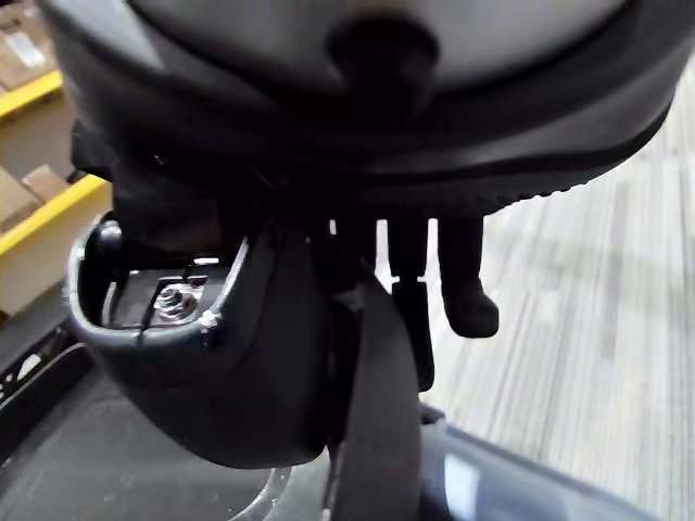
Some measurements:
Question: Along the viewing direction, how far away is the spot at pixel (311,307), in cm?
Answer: 6.7

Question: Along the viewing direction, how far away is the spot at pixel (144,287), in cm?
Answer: 5.7

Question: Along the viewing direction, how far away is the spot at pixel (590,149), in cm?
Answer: 6.2

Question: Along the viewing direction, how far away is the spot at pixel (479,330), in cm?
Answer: 12.5

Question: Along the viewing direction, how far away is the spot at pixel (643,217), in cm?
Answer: 63.4

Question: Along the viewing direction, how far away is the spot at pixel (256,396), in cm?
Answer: 5.8

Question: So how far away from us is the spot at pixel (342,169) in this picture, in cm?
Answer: 6.0

